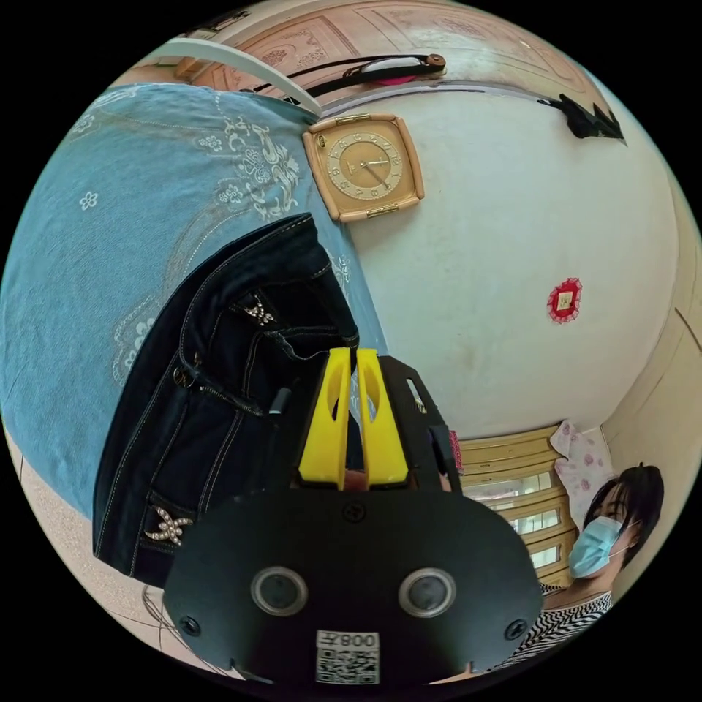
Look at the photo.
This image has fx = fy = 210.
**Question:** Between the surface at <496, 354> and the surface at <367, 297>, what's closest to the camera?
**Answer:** The surface at <367, 297>.

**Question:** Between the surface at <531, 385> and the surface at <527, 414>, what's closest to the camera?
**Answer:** The surface at <531, 385>.

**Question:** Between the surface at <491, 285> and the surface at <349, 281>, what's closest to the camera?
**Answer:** The surface at <349, 281>.

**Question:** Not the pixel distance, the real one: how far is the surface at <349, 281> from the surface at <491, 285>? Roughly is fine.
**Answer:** Approximately 0.9m.

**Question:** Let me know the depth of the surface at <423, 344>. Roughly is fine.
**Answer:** Approximately 1.5m.

